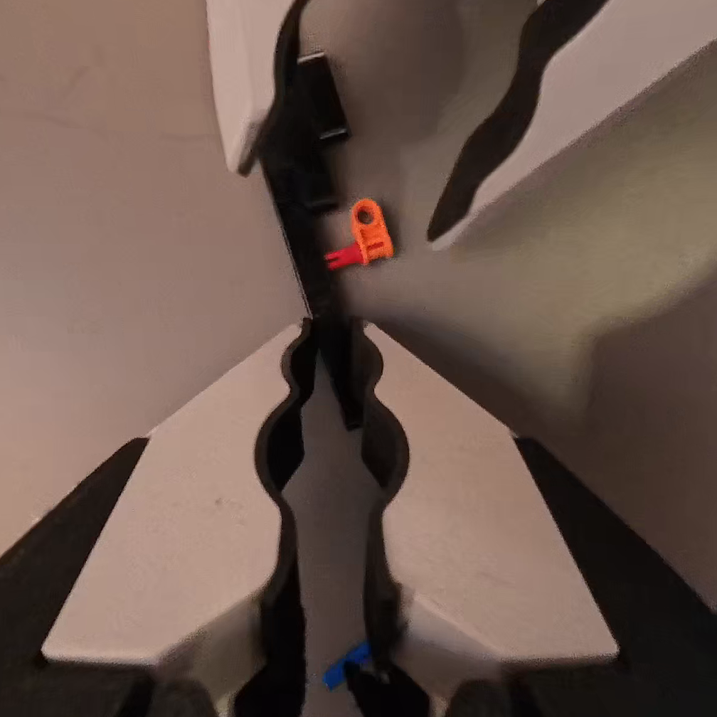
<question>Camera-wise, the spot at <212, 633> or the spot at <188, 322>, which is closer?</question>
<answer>spot at <212, 633></answer>
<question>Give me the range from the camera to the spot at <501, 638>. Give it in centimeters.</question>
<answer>6.4</answer>
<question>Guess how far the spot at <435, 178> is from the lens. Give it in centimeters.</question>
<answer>15.8</answer>
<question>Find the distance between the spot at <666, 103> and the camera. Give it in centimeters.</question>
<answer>16.6</answer>
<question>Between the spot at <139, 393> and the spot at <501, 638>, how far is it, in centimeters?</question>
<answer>11.5</answer>
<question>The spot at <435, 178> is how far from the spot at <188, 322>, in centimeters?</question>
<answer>7.7</answer>
